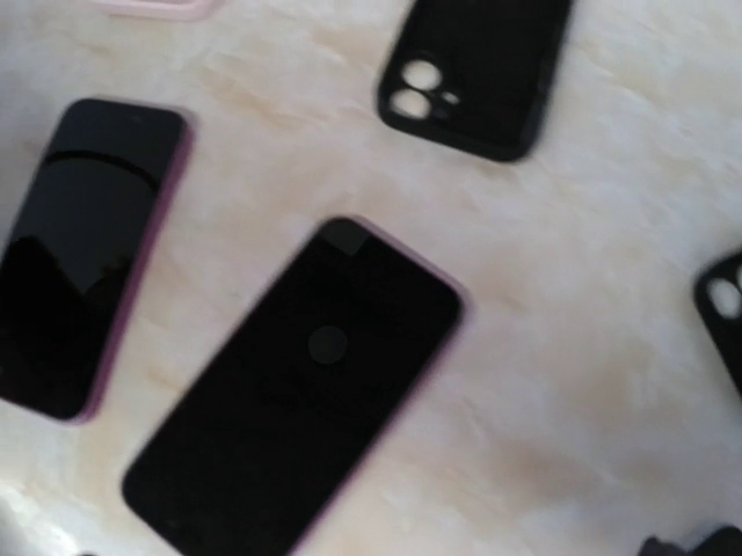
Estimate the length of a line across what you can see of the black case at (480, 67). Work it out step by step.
True size: about 7.6 cm
Opposite edges: (394, 46), (551, 85)
Size in the image = sqrt((551 - 394)^2 + (85 - 46)^2) = 162 px
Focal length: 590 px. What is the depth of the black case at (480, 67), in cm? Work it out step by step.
Distance from the camera = focal length * true size / size in the image = 590 * 7.6 / 162 = 27.7 cm
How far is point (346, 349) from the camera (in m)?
0.227
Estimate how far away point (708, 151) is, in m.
0.254
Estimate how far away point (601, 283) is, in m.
0.237
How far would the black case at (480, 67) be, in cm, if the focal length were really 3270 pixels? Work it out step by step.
Distance from the camera = focal length * true size / size in the image = 3270 * 7.6 / 162 = 153.4 cm
